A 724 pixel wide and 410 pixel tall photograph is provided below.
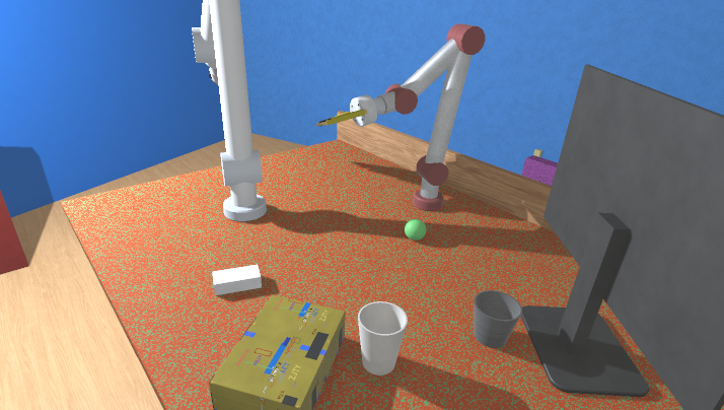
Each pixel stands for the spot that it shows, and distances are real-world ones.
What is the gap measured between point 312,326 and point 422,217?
2.014 feet

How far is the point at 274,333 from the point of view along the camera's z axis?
746 millimetres

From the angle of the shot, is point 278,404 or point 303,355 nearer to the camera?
point 278,404

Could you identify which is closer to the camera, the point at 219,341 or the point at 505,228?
the point at 219,341

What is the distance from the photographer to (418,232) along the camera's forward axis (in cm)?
113.9

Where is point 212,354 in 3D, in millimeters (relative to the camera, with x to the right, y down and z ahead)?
(-273, 274, 780)

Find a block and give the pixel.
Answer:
(236,279)

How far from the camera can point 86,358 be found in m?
1.921

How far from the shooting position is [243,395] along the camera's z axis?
638 mm

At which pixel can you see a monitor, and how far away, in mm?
(662, 246), 617 mm

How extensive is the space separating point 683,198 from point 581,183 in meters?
0.275

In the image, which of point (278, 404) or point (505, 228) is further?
point (505, 228)

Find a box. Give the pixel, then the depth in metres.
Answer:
(280, 364), 0.685 metres

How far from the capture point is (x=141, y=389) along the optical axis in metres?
1.792

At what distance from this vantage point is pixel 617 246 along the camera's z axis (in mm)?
704

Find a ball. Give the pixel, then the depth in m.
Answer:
(415, 229), 1.138 m

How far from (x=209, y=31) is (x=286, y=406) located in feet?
3.144

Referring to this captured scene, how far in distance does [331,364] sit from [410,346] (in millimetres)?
159

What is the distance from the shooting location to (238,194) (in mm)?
1205

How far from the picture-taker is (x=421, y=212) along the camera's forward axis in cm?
131.9

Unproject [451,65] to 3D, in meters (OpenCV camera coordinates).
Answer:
(0.241, -0.374, 1.177)
